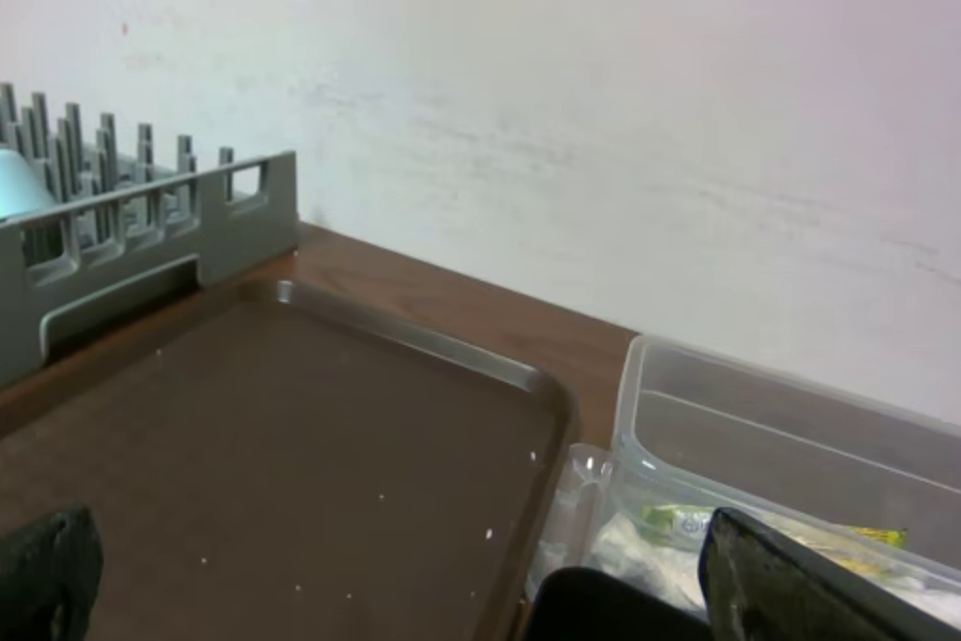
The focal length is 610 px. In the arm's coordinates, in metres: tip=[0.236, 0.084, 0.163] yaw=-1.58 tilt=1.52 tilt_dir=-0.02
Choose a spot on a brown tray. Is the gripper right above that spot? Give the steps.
Brown tray: pixel (308, 455)
Where the gripper would land: below the image
Offset right in the image ≈ -0.033 m
Offset up in the image ≈ 0.220 m
Image right, in the arm's axes = (cos(yaw), sin(yaw)) = (cos(-1.58), sin(-1.58)) = (-0.009, -1.000)
Image up, in the arm's axes = (-sin(yaw), cos(yaw)) = (1.000, -0.009)
Move = offset right · image right + offset up · image up = -0.033 · (-0.009, -1.000) + 0.220 · (1.000, -0.009) = (0.220, 0.031) m
Goal = tip + move = (0.236, 0.084) + (0.220, 0.031) = (0.456, 0.115) m
Distance to move = √(0.220² + 0.031²) = 0.222 m
Lined up (within 0.02 m)? 0.222 ≥ 0.02, so no
